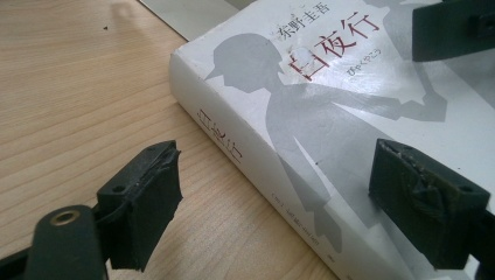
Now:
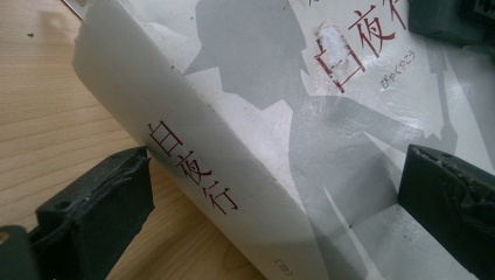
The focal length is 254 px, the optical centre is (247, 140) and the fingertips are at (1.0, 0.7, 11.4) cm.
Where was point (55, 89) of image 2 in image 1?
[129, 73]
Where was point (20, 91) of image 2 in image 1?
[105, 79]
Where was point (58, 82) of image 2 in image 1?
[131, 66]
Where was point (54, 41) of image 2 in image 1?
[123, 29]
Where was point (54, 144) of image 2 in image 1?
[135, 121]
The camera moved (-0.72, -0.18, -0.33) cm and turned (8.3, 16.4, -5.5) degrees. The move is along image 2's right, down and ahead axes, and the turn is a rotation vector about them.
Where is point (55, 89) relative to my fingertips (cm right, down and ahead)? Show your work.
Match in image 1: (129, 73)
Lens distortion: small, but the shift is too small to rely on once the turn is undone
Depth ≈ 16.3 cm
Right of the camera ≈ -12.5 cm
Down from the camera ≈ -3.3 cm
Offset = (right, down, depth) − fingertips = (-12.5, -3.3, 16.3) − (1.0, 0.7, 11.4) = (-13.5, -4.0, 4.9) cm
Between the fingers? no
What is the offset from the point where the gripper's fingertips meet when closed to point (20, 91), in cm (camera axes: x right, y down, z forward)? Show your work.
Match in image 1: (105, 79)
Lens distortion: small
Corrected for the turn = (105, 79) rotated by (-8.3, -16.4, 5.5) degrees = (2, 88)
Disparity in x = 2 − 20 = -18 px
Pixels from centre = 2 − 247 = -245 px
Depth = (focal length × move right − pixels from centre × move ahead) ÷ disparity = (254 × (-0.72) − (-245) × (-0.33)) ÷ (-18) = (-182.88 − 80.85) ÷ (-18) = -263.73 ÷ (-18) = 14.7 cm
Right of the camera ≈ -13.3 cm
Down from the camera ≈ -2.8 cm
Offset = (right, down, depth) − fingertips = (-13.3, -2.8, 14.7) − (1.0, 0.7, 11.4) = (-14.3, -3.5, 3.3) cm
Between the fingers? no
